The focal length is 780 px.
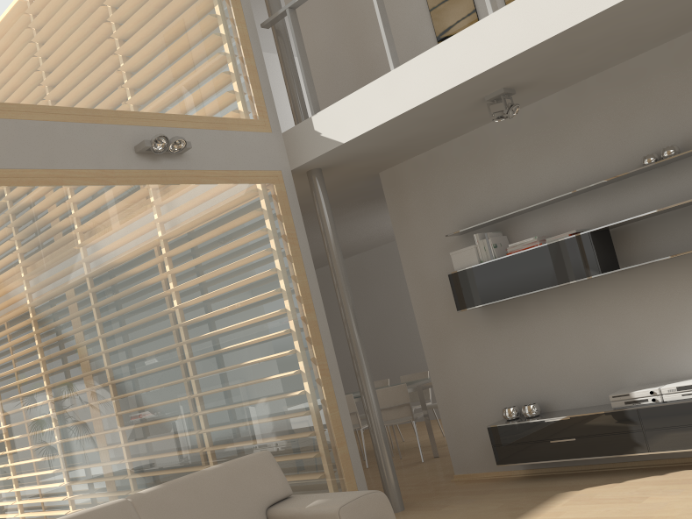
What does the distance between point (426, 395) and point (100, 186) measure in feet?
18.5

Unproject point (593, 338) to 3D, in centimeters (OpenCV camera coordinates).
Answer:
(177, 57, 558)

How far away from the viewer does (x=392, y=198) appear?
22.1 feet

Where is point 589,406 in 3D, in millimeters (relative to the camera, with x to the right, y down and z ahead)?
(1764, 1064, 5640)

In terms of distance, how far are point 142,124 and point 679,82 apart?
347cm

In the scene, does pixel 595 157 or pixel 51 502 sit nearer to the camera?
pixel 51 502

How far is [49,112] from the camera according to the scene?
4.64 metres

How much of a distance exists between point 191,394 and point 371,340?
7410 mm

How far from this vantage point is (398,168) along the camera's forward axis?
6.66m

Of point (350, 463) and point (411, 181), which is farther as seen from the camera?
point (411, 181)

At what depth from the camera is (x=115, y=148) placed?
16.1ft

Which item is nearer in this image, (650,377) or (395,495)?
(650,377)

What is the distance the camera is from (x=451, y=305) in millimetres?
6396

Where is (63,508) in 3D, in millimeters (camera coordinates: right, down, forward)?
(-1511, 1330, 4082)

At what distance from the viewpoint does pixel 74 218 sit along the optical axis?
15.0 ft

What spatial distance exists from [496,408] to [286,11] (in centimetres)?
348

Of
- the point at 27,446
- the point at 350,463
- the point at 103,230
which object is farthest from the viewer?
the point at 350,463

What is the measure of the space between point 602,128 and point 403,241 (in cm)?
193

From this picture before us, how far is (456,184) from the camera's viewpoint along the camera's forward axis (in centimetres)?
627

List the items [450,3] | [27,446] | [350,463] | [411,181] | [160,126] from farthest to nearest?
[411,181] > [450,3] > [350,463] > [160,126] > [27,446]

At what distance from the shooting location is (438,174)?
6.39m

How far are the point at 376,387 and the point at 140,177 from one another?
17.2ft

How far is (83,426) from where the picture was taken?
168 inches
